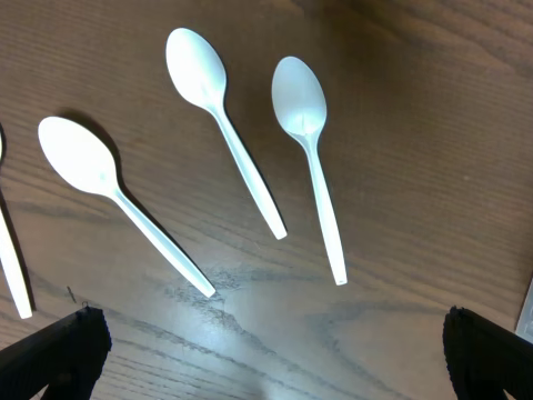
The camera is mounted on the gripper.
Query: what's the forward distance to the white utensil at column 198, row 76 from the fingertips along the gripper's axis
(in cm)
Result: 19.8 cm
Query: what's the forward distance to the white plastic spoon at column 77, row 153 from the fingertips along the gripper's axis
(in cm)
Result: 17.3 cm
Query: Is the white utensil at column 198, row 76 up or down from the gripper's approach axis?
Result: up
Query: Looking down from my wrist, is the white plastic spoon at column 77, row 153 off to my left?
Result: yep
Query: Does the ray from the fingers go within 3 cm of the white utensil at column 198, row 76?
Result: nope
